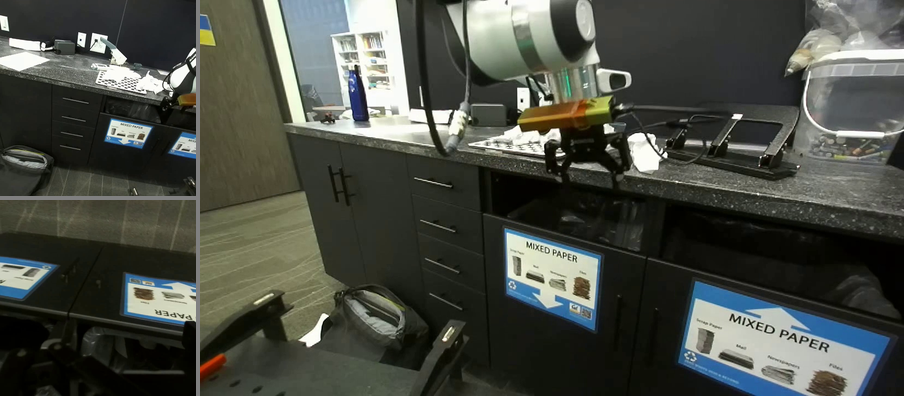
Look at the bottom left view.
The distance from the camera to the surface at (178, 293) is 18.9 inches.
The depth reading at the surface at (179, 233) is 36.0 inches.
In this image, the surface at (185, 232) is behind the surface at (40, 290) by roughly 19.2 inches.
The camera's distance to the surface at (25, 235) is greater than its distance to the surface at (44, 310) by 21.0 inches.
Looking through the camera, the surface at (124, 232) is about 37.1 inches away.
